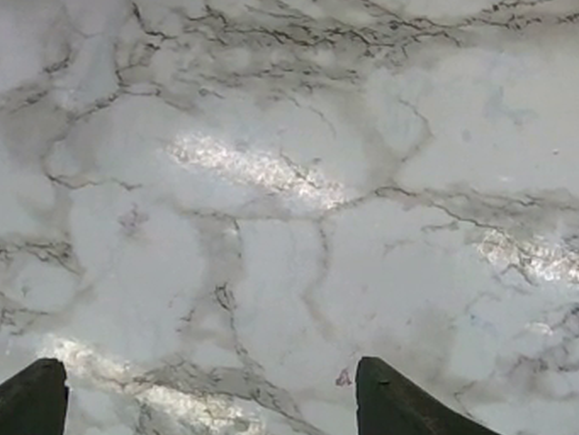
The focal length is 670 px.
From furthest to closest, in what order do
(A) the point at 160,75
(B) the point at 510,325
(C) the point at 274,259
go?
(A) the point at 160,75 → (C) the point at 274,259 → (B) the point at 510,325

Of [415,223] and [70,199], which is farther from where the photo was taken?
[70,199]

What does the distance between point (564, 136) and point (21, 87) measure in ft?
0.89

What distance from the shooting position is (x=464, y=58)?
1.043 feet

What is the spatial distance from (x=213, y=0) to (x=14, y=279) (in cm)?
17.7

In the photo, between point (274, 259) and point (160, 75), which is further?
point (160, 75)

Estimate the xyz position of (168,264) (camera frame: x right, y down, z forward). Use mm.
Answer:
(-60, 23, 330)

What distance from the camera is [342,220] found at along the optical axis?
318 millimetres

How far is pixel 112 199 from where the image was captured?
339 mm

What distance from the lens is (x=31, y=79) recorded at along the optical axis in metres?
0.36

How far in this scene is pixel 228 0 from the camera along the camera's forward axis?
341 mm

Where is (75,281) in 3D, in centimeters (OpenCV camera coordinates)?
(-11.1, 3.3, 33.7)

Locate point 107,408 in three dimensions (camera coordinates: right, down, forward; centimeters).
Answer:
(-9.3, 9.7, 32.6)

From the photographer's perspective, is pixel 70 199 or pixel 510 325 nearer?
pixel 510 325

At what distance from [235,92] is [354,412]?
0.538 ft

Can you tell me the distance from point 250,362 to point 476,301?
0.354 ft

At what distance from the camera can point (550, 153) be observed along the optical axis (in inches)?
12.05

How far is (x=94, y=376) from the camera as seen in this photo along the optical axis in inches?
12.96

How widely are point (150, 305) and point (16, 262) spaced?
0.08 m

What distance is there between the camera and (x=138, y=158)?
0.34 metres

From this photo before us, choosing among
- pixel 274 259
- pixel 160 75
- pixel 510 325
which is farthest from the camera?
pixel 160 75

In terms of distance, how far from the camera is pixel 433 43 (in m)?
0.32

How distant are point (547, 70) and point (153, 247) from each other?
7.85 inches
